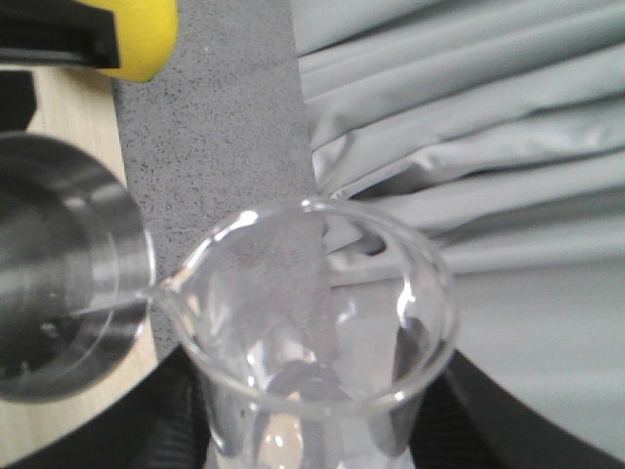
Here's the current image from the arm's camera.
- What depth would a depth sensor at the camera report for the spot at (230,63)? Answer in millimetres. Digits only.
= 448
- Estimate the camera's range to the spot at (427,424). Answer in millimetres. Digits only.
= 95
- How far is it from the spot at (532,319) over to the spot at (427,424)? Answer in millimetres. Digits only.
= 488
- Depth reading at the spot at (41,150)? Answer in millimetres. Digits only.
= 89
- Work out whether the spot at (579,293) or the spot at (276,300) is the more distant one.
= spot at (579,293)
